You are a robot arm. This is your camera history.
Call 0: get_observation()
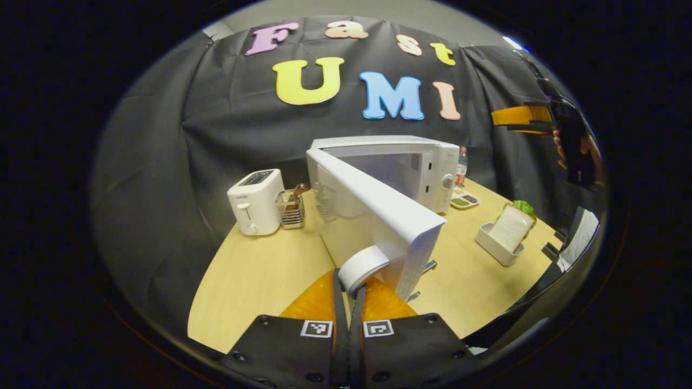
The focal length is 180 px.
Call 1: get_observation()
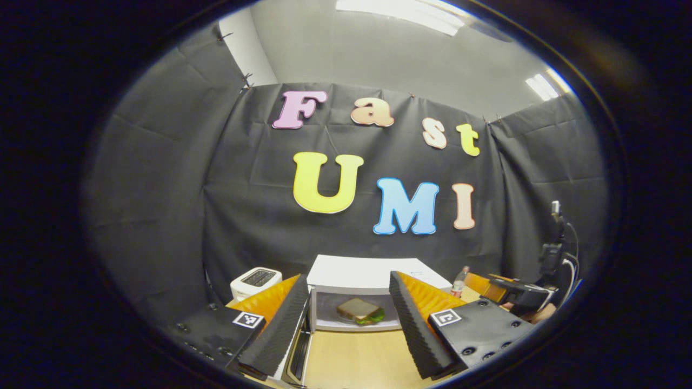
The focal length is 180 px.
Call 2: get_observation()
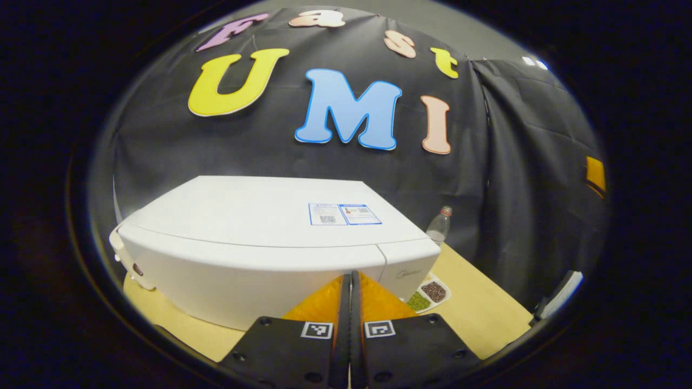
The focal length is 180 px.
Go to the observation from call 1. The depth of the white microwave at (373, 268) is 0.543 m.
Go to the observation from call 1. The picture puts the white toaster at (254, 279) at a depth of 0.494 m.
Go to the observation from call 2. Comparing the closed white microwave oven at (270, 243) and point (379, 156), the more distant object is point (379, 156).
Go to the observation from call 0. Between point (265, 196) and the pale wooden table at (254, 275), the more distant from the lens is point (265, 196).
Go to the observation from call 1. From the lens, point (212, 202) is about 0.693 m away.
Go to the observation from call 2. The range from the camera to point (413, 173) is 0.625 m.
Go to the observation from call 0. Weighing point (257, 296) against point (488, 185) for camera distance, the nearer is point (257, 296).
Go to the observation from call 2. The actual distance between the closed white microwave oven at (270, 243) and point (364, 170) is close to 0.472 m.
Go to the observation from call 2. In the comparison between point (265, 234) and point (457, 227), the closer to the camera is point (265, 234).
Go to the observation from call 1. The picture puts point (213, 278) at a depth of 0.685 m.
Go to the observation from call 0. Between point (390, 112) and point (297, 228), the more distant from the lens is point (390, 112).
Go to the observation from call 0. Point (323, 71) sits 0.606 m from the camera.
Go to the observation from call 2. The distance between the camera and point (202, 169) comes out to 0.389 m.
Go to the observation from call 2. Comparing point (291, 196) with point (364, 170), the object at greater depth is point (364, 170).
